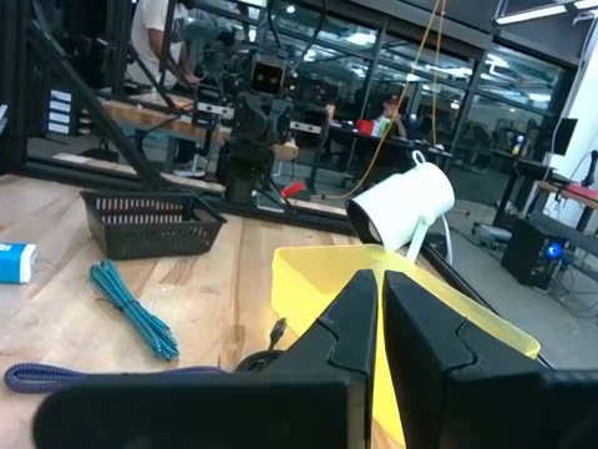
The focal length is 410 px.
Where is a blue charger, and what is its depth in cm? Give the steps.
Location: (5, 261)
Endpoints: (5, 282), (7, 243)
Size in pixels = √((7 − 5)² + (282 − 243)²) = 39 px
True size ≈ 3.7 cm
Distance from the camera = focal length × true size ÷ size in pixels = 410 × 3.7 ÷ 39 = 38.9 cm
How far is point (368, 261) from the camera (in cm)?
56.8
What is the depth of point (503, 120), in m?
4.802
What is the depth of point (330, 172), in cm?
439.8
